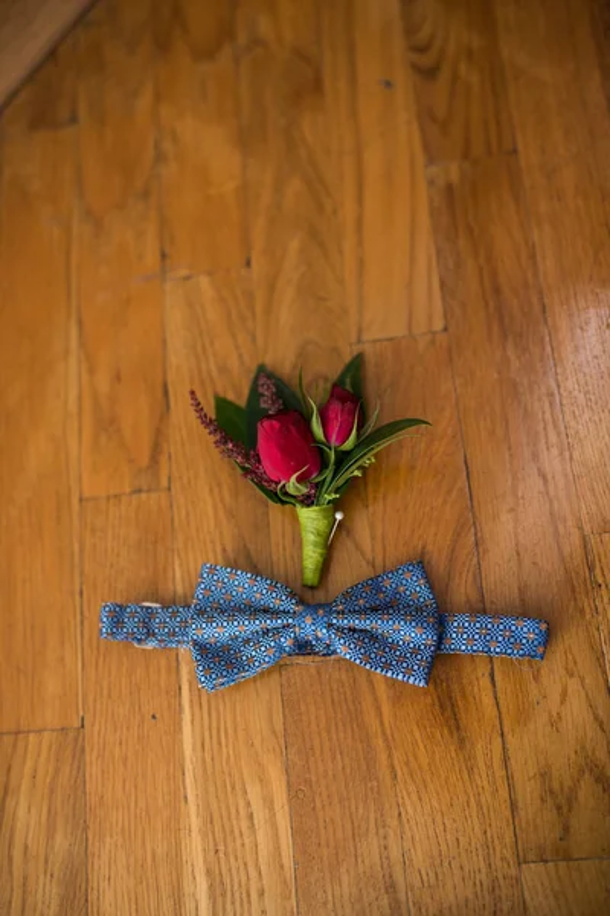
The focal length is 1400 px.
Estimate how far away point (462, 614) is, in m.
0.690
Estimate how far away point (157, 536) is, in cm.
74.5
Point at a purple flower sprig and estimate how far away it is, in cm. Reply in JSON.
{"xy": [232, 448], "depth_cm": 68.9}
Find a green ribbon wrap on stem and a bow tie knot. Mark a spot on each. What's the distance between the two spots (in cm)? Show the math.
Green ribbon wrap on stem: at (314, 539), depth ≈ 70.8 cm
Bow tie knot: at (313, 631), depth ≈ 68.8 cm
Difference in the image plane ≈ 4.4 cm
Depth difference = 70.8 − 68.8 = 2.0 cm
Straight-line distance = √(difference in the image plane² + depth difference²) = √(4.4² + 2.0²) = 4.8 cm
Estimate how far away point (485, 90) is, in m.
0.799
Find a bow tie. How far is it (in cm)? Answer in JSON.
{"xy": [333, 628], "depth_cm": 68.8}
